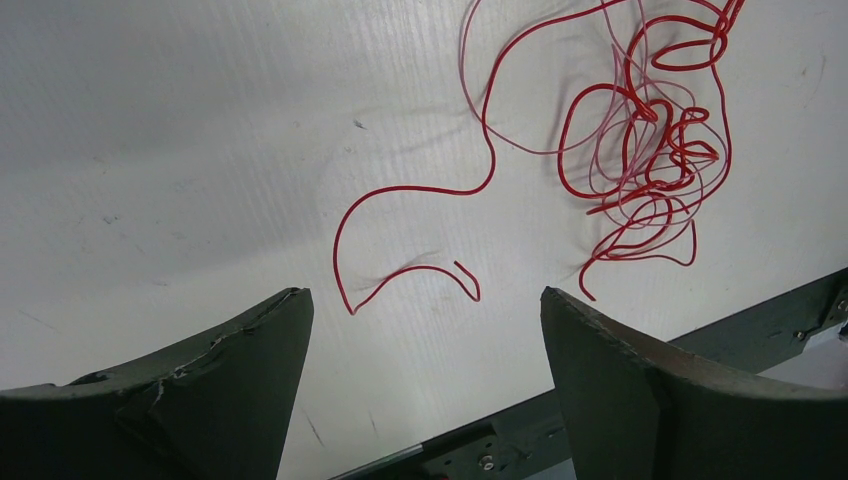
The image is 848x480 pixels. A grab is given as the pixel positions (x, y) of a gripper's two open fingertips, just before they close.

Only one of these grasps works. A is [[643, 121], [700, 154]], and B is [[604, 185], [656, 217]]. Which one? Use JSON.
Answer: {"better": "A", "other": "blocked"}

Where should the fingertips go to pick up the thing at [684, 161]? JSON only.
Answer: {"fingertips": [[644, 129], [697, 164]]}

